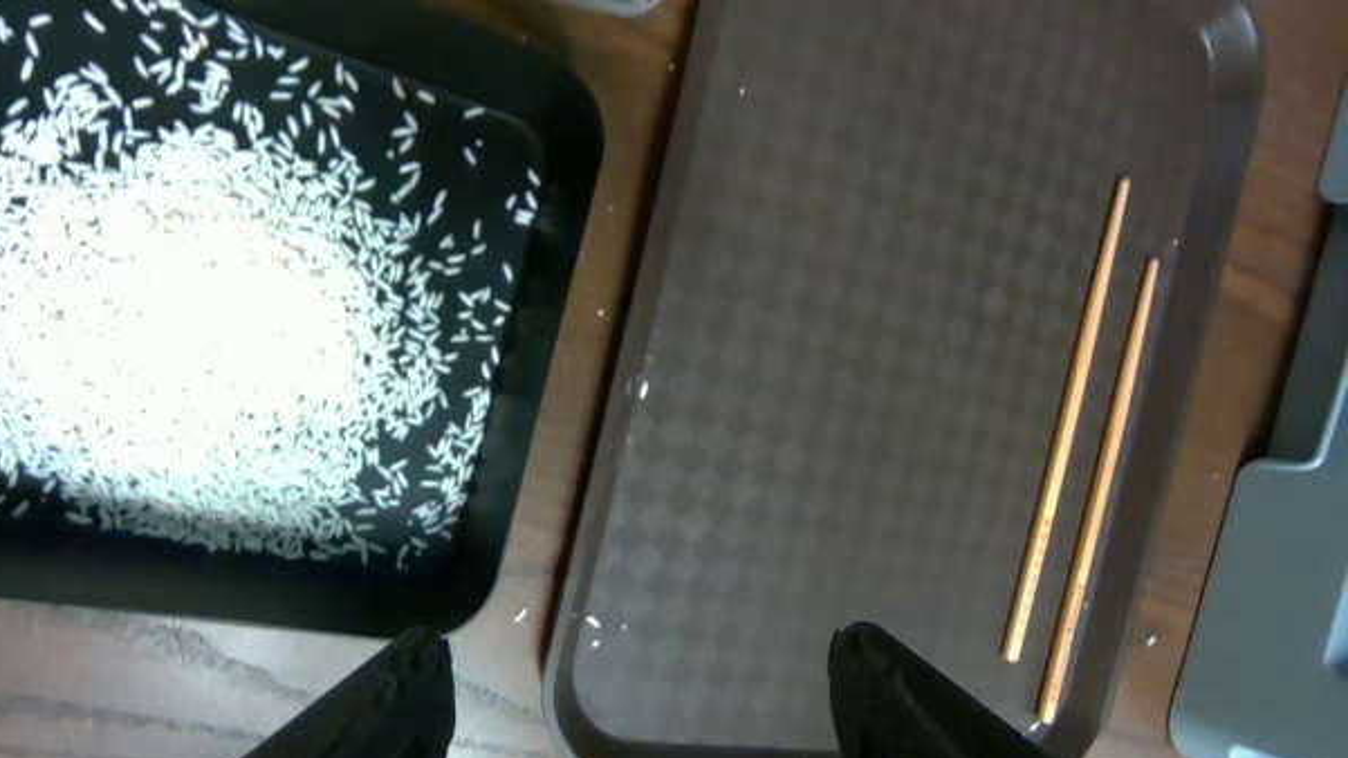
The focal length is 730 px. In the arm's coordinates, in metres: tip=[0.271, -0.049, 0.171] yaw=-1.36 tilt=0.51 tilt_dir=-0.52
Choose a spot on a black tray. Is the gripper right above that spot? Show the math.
Black tray: at (30, 559)
Going straight down, the gripper lands at: (459, 458)
Error right in the picture ≈ -0.123 m
Error up in the picture ≈ -0.023 m
Picture right, in the arm's axes = (cos(yaw), sin(yaw)) = (cos(-1.36), sin(-1.36)) = (0.209, -0.978)
Picture up, in the arm's axes = (-sin(yaw), cos(yaw)) = (0.978, 0.209)
Move = error right × picture right + error up × picture up = -0.123 × (0.209, -0.978) + (-0.023) × (0.978, 0.209) = (-0.048, 0.115) m
Goal = tip + move = (0.271, -0.049) + (-0.048, 0.115) = (0.223, 0.066) m
Distance to move = √((-0.048)² + 0.115²) = 0.125 m
Lined up (within 0.02 m)? 0.125 ≥ 0.02, so no
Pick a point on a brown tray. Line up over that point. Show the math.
Brown tray: at (911, 135)
Going straight down, the gripper lands at: (459, 458)
Error right in the picture ≈ 0.188 m
Error up in the picture ≈ 0.132 m
Picture right, in the arm's axes = (cos(yaw), sin(yaw)) = (cos(-1.36), sin(-1.36)) = (0.209, -0.978)
Picture up, in the arm's axes = (-sin(yaw), cos(yaw)) = (0.978, 0.209)
Move = error right × picture right + error up × picture up = 0.188 × (0.209, -0.978) + 0.132 × (0.978, 0.209) = (0.168, -0.156) m
Goal = tip + move = (0.271, -0.049) + (0.168, -0.156) = (0.439, -0.205) m
Distance to move = √(0.168² + (-0.156)²) = 0.229 m
Already lined up (within 0.02 m)? 0.229 ≥ 0.02, so no
